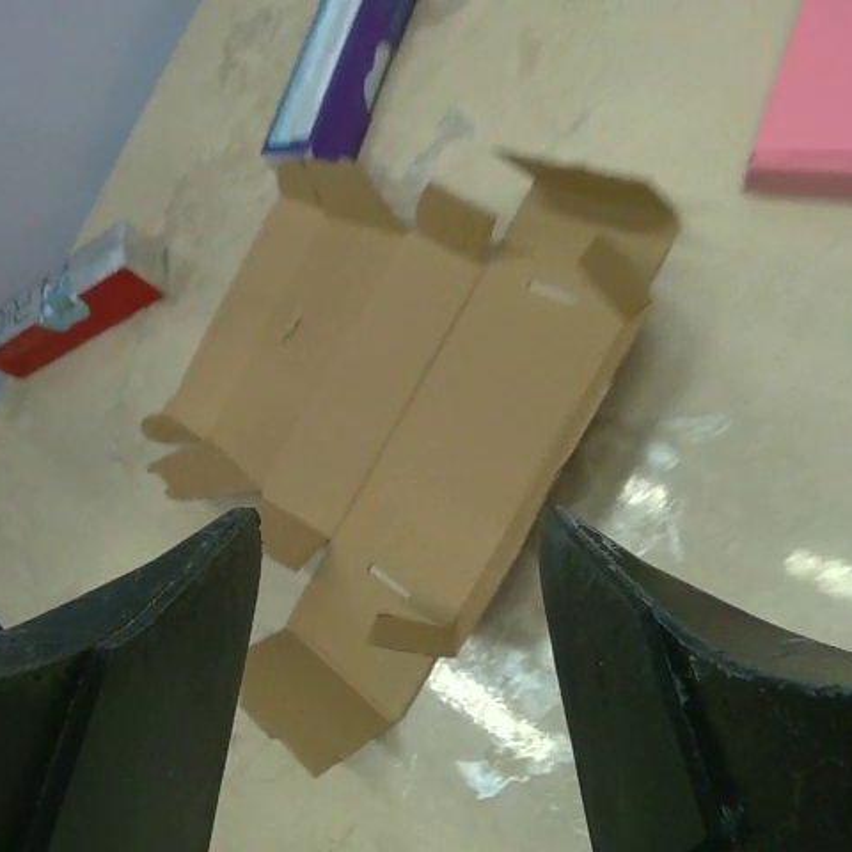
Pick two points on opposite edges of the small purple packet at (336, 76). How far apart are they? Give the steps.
Actual size ≈ 5.8 cm
Endpoints: (297, 61), (378, 93)
Size in pixels = sqrt((378 - 297)^2 + (93 - 61)^2) = 87 px
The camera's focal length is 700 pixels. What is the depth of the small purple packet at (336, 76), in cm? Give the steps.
Distance = focal length * actual size / size in pixels = 700 * 5.8 / 87 = 46.7 cm
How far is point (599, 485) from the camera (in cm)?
32.7
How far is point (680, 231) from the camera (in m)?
0.339
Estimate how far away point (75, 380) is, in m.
0.572
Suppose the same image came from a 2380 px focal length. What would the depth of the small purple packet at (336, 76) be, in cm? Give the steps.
Distance = focal length * actual size / size in pixels = 2380 * 5.8 / 87 = 158.7 cm
